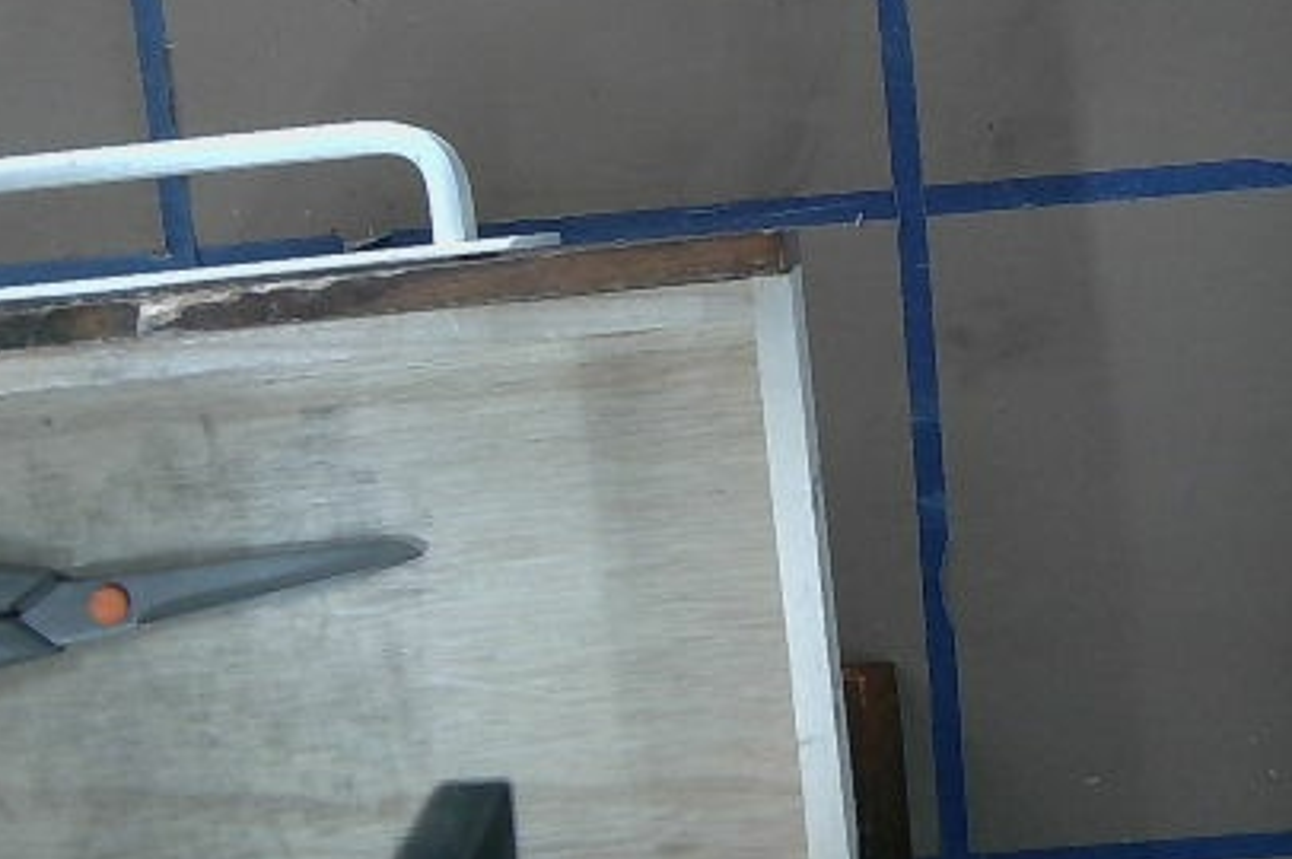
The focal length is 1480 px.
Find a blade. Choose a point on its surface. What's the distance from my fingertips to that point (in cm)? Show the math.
Where the fingertips would meet: at (956, 798), depth ≈ 16.0 cm
Blade: at (87, 609), depth ≈ 38.2 cm
Forward = object depth - fingertip depth = 38.2 - 16.0 = 22.2 cm
Right of the fingertips ≈ -20.8 cm
Down from the fingertips ≈ 3.1 cm
Straight-line distance = √(forward² + right² + down²) = √(22.2² + (-20.8)² + 3.1²) = 30.6 cm
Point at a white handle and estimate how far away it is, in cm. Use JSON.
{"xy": [335, 141], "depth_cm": 34.7}
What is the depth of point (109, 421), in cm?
38.5
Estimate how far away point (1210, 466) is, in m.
0.50
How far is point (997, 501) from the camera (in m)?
0.50
